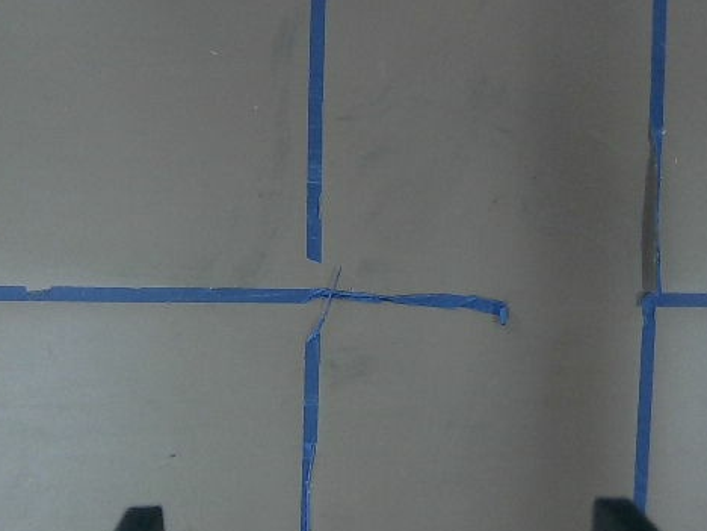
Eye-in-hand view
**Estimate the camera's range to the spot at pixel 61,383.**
0.46 m

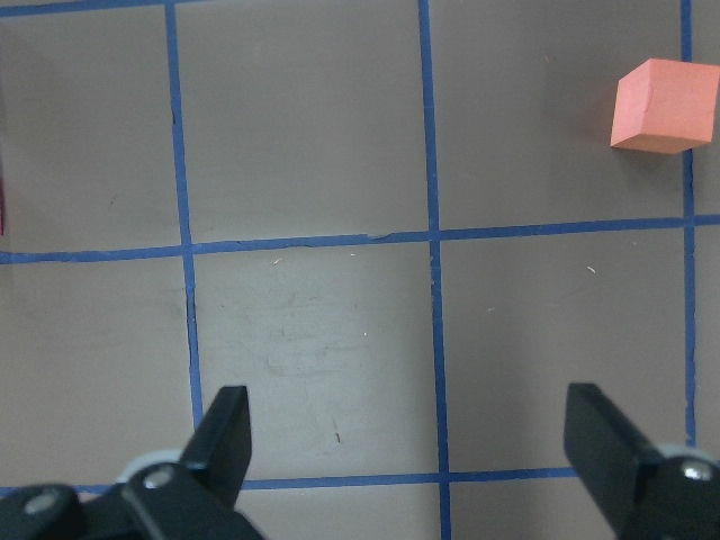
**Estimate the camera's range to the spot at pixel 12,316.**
0.52 m

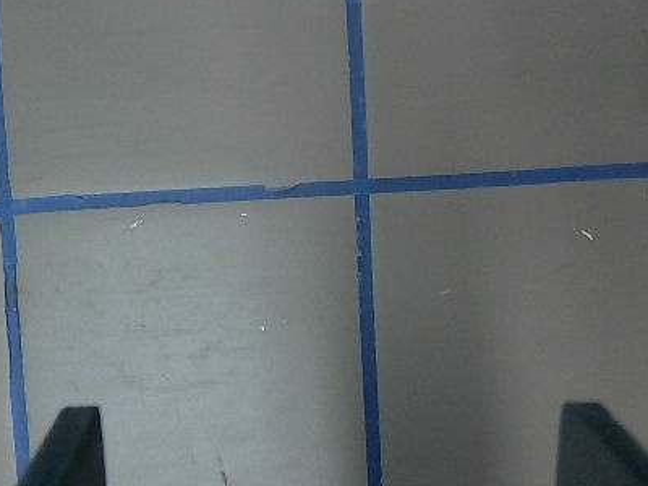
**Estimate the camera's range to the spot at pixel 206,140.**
0.50 m

